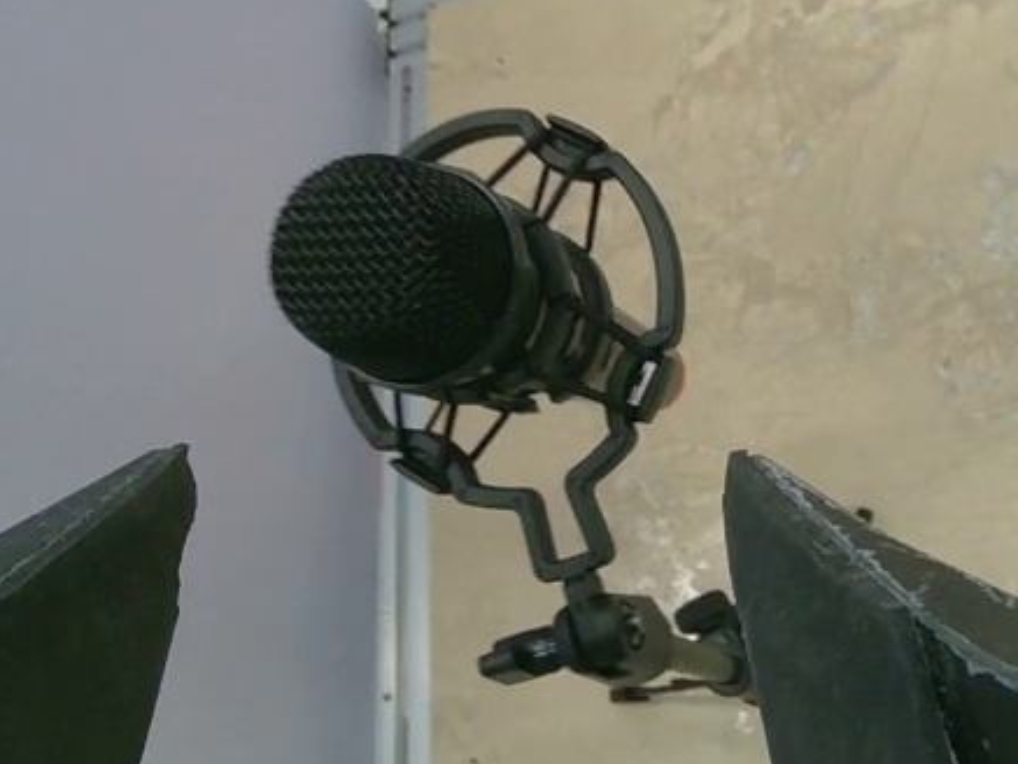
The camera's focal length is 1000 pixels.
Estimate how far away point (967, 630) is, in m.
0.079
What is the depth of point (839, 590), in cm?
9.6
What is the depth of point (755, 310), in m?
0.572
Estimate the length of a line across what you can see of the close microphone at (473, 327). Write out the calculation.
Physical size ≈ 4.4 cm
Edges: (457, 398), (504, 196)
Size in the image = sqrt((504 - 457)^2 + (398 - 196)^2) = 207 px
